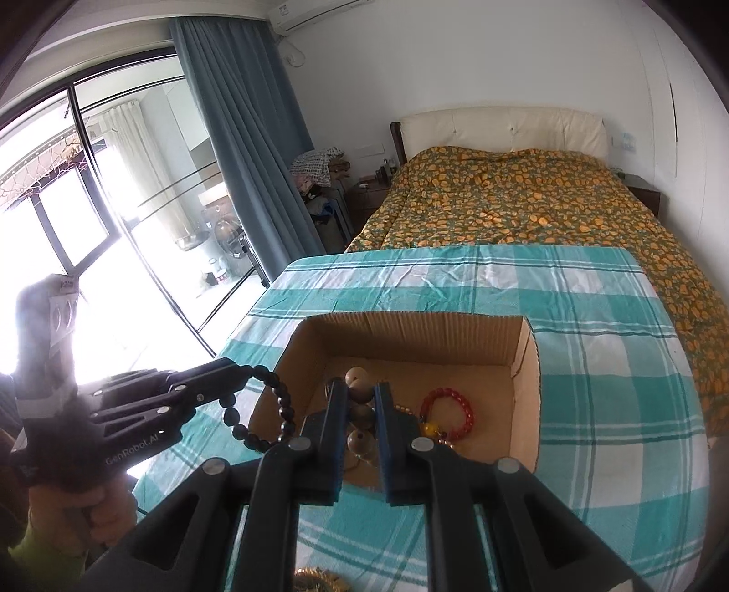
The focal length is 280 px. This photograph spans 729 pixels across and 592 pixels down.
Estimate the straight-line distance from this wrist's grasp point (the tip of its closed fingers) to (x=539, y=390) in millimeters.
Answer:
179

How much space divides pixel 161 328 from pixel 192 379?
9.480 feet

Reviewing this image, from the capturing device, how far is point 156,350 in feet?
7.055

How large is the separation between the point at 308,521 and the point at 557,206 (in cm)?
162.4

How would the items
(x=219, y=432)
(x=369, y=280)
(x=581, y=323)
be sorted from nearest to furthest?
(x=581, y=323), (x=219, y=432), (x=369, y=280)

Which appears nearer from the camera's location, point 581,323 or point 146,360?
point 581,323

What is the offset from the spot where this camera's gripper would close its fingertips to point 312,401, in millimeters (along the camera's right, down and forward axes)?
(-68, 88, 255)

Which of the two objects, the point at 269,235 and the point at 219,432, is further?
the point at 269,235

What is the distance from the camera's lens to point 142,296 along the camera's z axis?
2316 millimetres

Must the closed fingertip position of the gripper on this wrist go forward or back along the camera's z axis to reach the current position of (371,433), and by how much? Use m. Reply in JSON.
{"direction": "back", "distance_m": 0.018}

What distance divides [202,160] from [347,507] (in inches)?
117.29

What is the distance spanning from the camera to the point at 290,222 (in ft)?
5.827

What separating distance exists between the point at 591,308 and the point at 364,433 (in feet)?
1.443

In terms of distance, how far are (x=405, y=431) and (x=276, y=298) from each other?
0.606m

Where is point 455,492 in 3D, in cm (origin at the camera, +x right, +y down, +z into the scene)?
(2.2, 4.1, 5.3)

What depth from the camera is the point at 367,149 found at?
6.975 ft

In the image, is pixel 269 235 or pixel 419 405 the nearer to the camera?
pixel 419 405

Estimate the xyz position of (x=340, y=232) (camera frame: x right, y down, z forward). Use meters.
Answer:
(-0.159, -0.711, 2.323)

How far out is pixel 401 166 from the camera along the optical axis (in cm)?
206.6

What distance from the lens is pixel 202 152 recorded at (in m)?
2.076

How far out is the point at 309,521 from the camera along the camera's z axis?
25.5 centimetres

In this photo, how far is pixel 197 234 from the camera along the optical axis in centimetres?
247.1

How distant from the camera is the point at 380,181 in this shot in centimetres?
223.1

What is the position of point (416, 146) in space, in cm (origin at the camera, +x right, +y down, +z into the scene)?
(43.6, -129.1, 183.3)

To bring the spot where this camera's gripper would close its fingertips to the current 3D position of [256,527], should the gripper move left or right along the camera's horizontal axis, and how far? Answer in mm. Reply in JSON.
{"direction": "left", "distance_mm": 22}

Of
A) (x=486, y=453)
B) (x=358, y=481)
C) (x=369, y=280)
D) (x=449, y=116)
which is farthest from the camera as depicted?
(x=449, y=116)

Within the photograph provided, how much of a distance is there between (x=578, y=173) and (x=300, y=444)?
2.105 m
